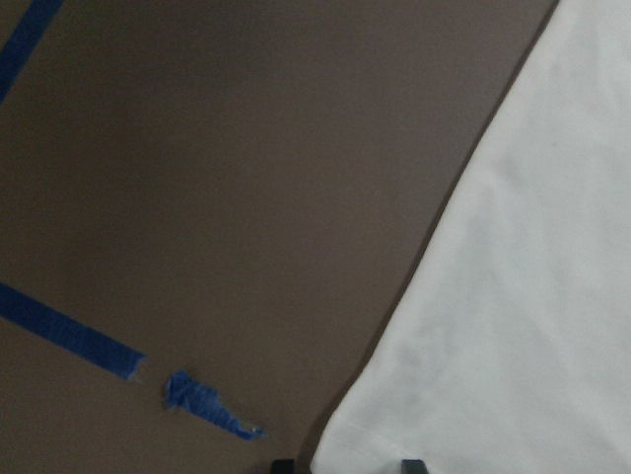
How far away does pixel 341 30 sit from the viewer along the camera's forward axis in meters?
0.172

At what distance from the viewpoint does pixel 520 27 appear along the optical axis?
0.174m

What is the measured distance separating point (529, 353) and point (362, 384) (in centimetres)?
6.1

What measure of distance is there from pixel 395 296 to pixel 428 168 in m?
0.048

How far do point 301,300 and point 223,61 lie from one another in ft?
0.302

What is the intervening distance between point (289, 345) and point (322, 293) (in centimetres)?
2.1

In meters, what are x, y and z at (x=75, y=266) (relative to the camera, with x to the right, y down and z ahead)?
(-0.084, 0.009, 0.160)

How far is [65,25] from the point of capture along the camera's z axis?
0.552ft

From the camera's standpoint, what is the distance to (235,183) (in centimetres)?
16.5

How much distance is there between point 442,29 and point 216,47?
85 mm

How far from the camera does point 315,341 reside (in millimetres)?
160

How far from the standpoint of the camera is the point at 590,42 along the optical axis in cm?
17.4

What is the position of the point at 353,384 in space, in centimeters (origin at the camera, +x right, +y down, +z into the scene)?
(1.3, 5.0, 15.9)

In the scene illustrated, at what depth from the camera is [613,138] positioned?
0.171m

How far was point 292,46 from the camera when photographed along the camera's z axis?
171 mm

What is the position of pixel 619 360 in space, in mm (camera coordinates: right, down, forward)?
(108, 43, 163)

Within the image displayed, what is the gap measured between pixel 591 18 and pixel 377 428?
0.567ft

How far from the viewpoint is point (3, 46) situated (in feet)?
0.547
